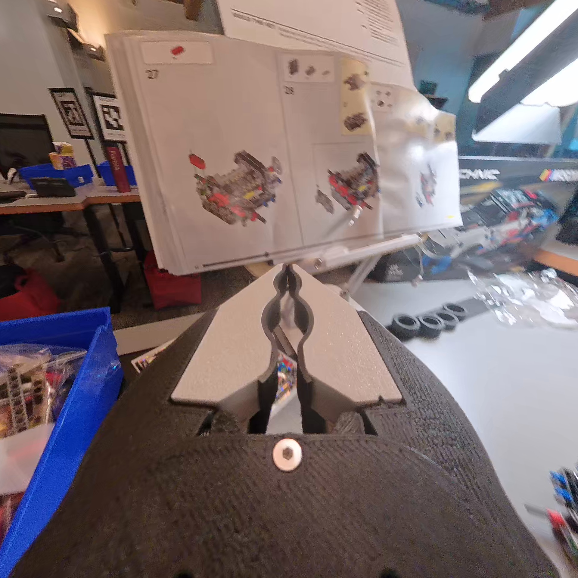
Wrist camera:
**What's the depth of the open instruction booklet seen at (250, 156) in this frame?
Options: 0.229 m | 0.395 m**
0.229 m

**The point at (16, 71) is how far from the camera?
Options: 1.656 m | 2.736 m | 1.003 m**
2.736 m

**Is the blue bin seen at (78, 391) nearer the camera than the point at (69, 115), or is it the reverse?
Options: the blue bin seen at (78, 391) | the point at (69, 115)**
the blue bin seen at (78, 391)

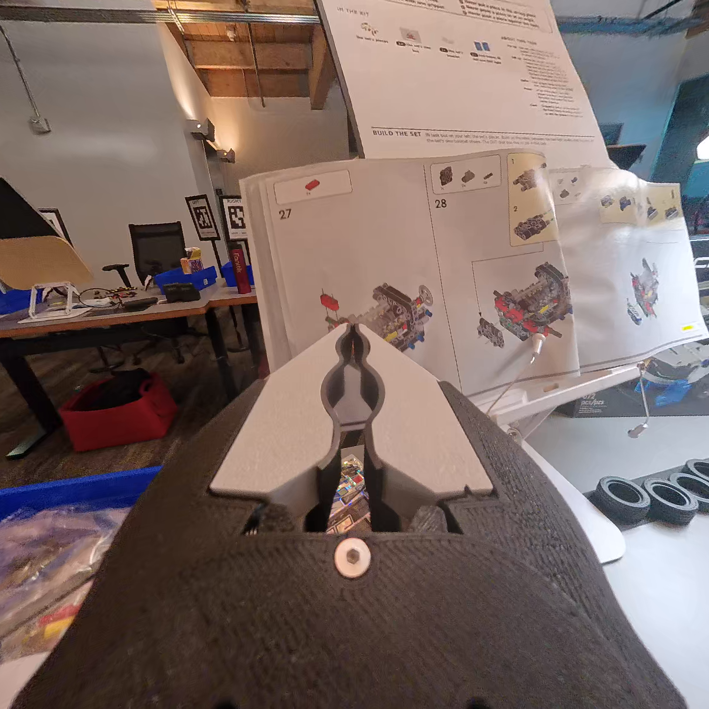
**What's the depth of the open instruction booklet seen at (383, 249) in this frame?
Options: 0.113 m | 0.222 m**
0.222 m

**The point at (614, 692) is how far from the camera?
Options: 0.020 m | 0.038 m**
0.038 m

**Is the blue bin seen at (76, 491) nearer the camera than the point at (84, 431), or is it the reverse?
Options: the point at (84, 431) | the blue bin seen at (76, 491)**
the blue bin seen at (76, 491)

